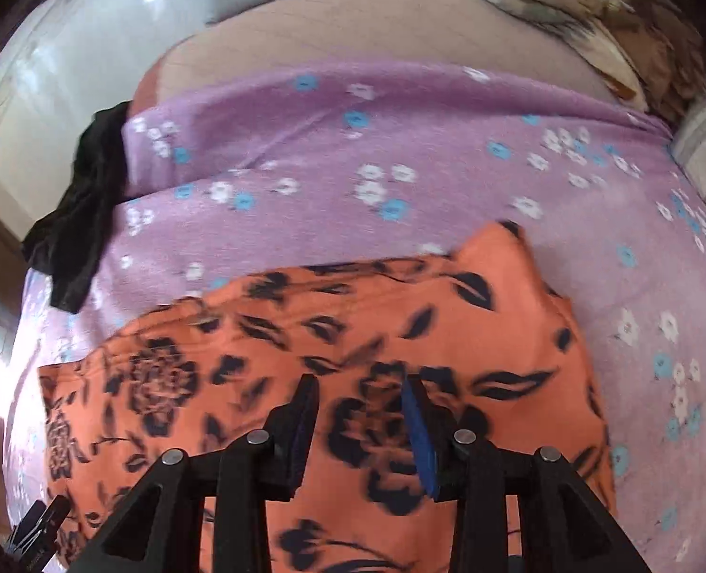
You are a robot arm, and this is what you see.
The spot at pixel 565,379 lies at roughly 4.1 in from the camera.
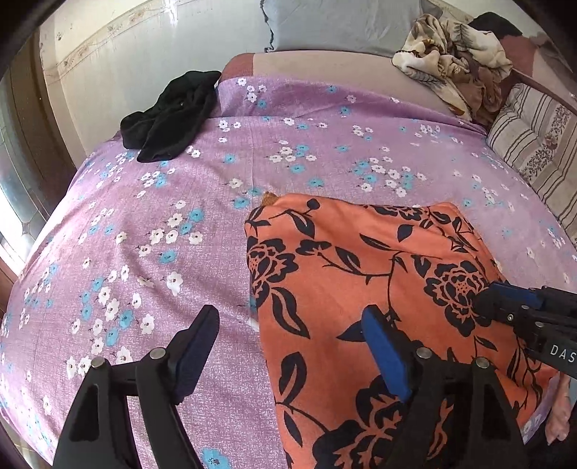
The spot at pixel 366,390 lies at roughly 3.4 in from the camera.
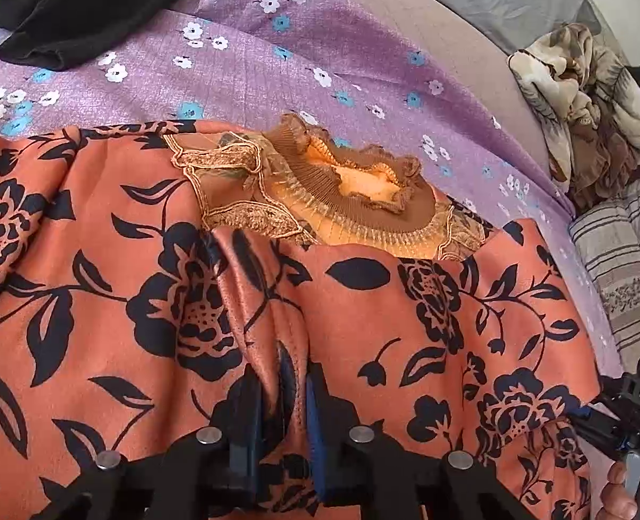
The spot at pixel 301,344 lies at roughly 4.6 in from the camera.
